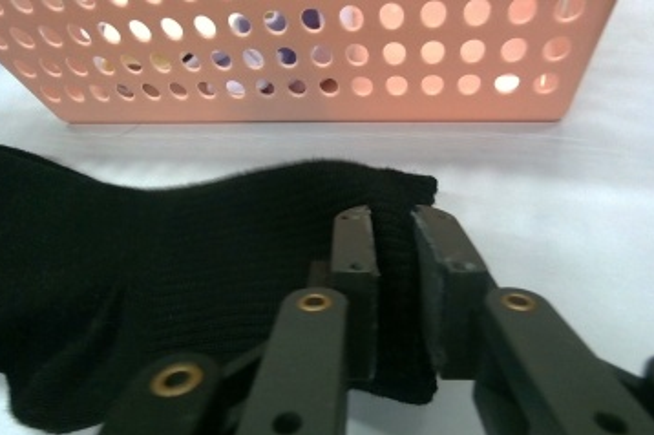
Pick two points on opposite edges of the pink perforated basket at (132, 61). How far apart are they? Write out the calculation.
Physical span ≈ 25.9 cm
Edges: (0, 61), (587, 61)
Span in the image = 587 − 0 = 587 px
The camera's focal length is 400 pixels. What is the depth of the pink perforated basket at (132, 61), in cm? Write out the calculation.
Depth = focal length × physical span / span in the image = 400 × 25.9 / 587 = 17.6 cm
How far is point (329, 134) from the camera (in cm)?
18.9
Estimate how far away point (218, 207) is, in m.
0.145
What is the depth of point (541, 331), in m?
0.062
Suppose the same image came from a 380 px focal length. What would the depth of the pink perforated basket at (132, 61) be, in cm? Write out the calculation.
Depth = focal length × physical span / span in the image = 380 × 25.9 / 587 = 16.8 cm
